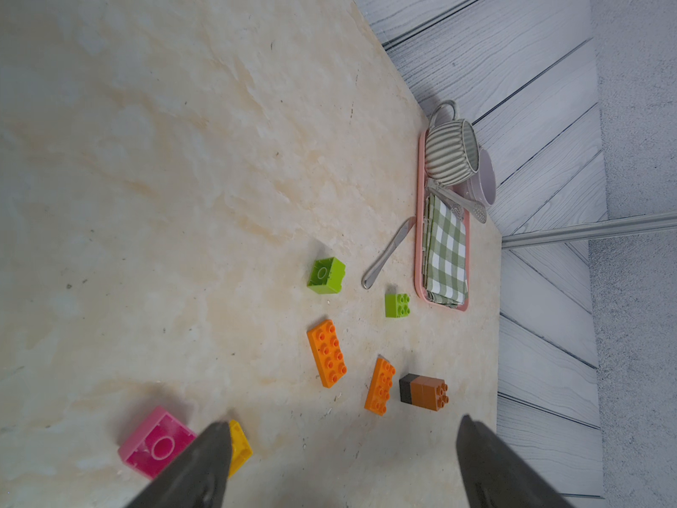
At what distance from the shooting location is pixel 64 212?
175 mm

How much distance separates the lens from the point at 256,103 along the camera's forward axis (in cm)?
28.5

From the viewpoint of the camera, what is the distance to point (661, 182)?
623 millimetres

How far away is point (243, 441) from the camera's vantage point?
0.743 ft

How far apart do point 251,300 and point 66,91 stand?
180 mm

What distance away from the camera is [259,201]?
0.908 ft

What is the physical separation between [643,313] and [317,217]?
2.756 ft

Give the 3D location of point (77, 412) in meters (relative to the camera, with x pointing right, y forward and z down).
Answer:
(-0.158, 0.167, 0.090)

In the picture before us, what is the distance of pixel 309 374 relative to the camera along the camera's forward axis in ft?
0.981

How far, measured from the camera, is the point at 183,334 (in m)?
0.215

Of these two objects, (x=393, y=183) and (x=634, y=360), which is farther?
(x=634, y=360)

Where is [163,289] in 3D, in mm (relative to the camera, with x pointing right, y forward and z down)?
(-129, 209, 26)

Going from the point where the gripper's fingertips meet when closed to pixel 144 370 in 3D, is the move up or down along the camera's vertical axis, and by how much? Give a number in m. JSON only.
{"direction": "down", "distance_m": 0.021}

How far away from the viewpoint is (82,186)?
0.182 metres

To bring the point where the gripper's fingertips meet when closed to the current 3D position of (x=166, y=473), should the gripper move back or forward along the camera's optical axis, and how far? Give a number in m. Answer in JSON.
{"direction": "back", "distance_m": 0.026}

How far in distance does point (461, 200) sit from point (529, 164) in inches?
9.64

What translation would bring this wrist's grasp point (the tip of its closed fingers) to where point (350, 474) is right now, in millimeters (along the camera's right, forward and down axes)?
(13, 233, 190)

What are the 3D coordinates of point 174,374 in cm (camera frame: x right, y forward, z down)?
(-12.2, 20.8, 8.5)

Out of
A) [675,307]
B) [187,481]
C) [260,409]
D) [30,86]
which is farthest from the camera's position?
[675,307]

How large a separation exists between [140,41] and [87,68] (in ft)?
0.148

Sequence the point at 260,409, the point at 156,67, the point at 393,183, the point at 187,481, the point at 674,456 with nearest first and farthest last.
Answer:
1. the point at 187,481
2. the point at 156,67
3. the point at 260,409
4. the point at 393,183
5. the point at 674,456

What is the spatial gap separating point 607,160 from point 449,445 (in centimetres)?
65.0

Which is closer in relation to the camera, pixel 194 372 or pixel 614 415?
pixel 194 372

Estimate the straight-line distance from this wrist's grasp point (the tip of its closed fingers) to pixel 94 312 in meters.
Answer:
0.179

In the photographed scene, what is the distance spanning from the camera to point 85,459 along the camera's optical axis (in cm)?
16.7

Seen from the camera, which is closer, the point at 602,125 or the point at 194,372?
the point at 194,372

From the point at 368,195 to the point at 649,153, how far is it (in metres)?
0.612
